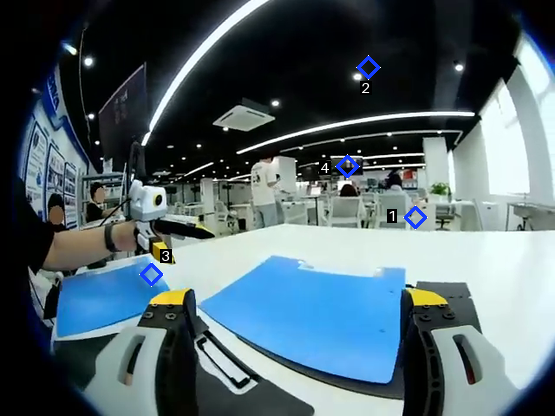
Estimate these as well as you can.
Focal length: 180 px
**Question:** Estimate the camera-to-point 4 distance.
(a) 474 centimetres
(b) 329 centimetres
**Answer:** b

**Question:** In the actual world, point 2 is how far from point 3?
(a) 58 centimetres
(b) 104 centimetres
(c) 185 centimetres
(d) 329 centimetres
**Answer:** d

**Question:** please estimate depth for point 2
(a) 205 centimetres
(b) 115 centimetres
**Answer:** a

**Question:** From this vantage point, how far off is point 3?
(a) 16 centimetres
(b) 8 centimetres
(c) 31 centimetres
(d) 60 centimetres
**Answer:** c

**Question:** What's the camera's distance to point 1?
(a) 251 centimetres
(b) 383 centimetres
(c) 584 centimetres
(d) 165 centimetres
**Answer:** a

